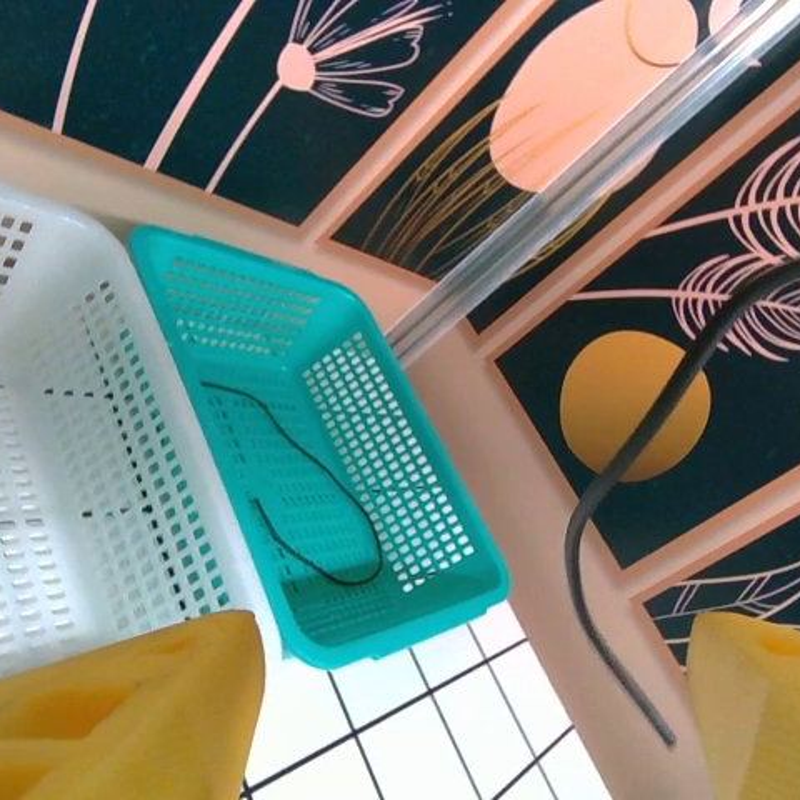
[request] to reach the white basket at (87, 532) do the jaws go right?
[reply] no
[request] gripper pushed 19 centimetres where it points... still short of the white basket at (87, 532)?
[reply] yes
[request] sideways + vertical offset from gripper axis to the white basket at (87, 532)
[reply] left 23.7 centimetres; down 18.1 centimetres
